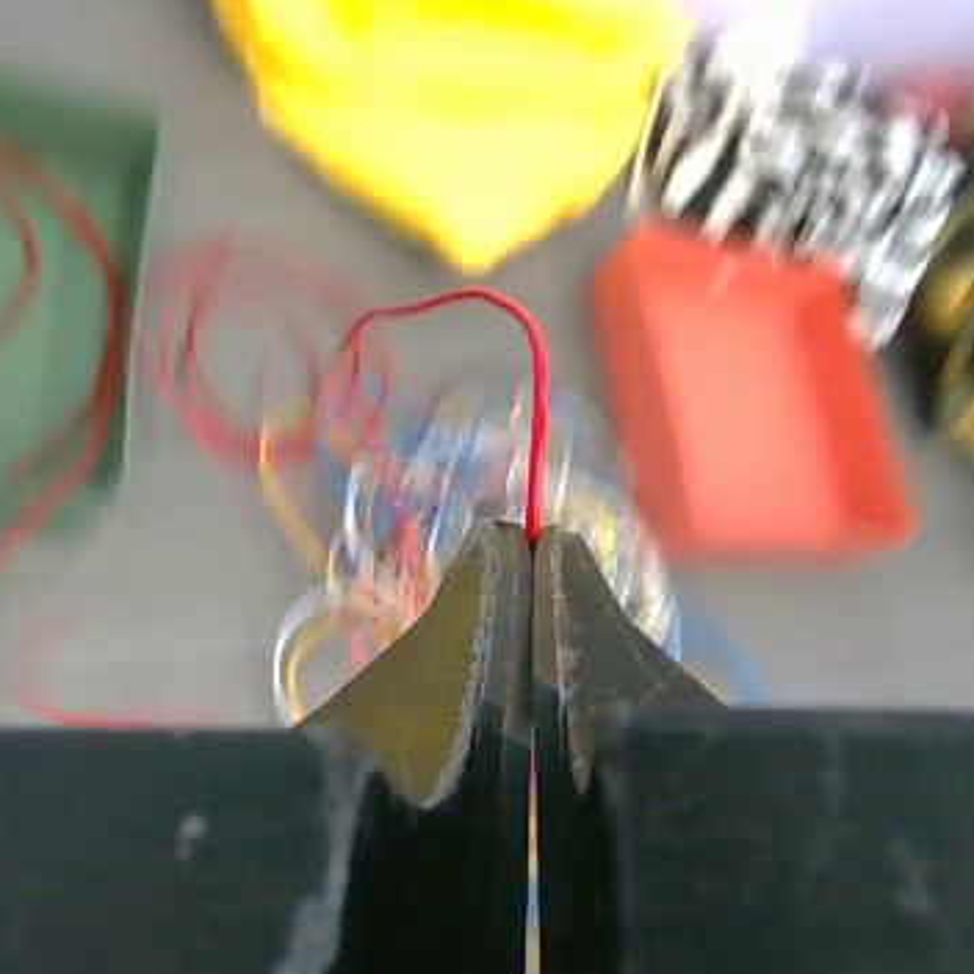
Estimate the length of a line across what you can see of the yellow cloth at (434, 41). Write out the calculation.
Actual size ≈ 28.8 cm
Edge pixels: (224, 31), (680, 54)
Apparent size = √((680 − 224)² + (54 − 31)²) = 457 px
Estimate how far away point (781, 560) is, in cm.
68.4
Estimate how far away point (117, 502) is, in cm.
49.5
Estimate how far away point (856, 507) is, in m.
0.731
